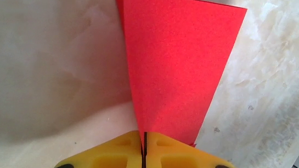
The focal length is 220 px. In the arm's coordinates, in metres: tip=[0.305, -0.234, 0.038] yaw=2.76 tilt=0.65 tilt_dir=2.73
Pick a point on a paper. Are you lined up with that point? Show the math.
Paper: pixel (179, 56)
Going straight down, the gripper lands at: (115, 112)
Offset right in the image ≈ 0.033 m
Offset up in the image ≈ 0.026 m
Image right, in the arm's axes = (cos(yaw), sin(yaw)) = (cos(2.76), sin(2.76)) = (-0.928, 0.372)
Image up, in the arm's axes = (-sin(yaw), cos(yaw)) = (-0.372, -0.928)
Move = offset right * image right + offset up * image up = 0.033 * (-0.928, 0.372) + 0.026 * (-0.372, -0.928) = (-0.040, -0.012) m
New position = tip + move = (0.305, -0.234) + (-0.040, -0.012) = (0.265, -0.246) m
Distance to move = sqrt((-0.040)^2 + (-0.012)^2) = 0.042 m
Lined up (within 0.02 m)? 0.042 >= 0.02, so no
